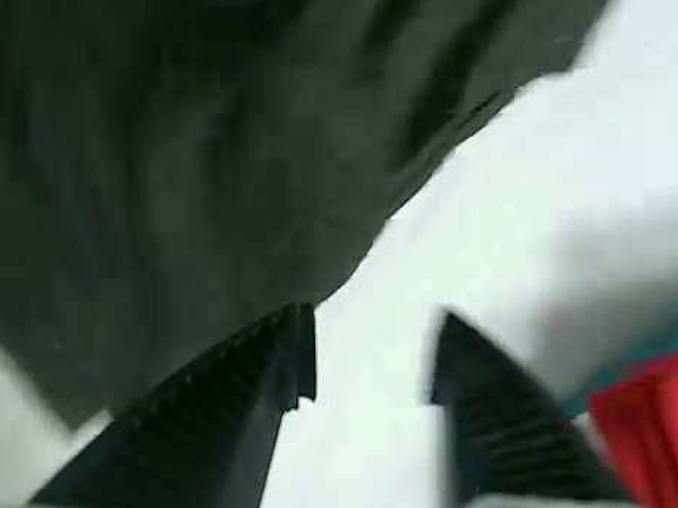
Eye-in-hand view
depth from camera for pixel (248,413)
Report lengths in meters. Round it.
Roughly 0.10 m.
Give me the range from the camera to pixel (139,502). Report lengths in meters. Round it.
Approximately 0.08 m.
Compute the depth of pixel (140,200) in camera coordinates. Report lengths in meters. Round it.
Pixel (140,200) sits about 0.19 m away.
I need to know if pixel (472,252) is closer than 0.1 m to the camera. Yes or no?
no
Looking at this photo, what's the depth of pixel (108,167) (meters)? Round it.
I'd say 0.19 m.
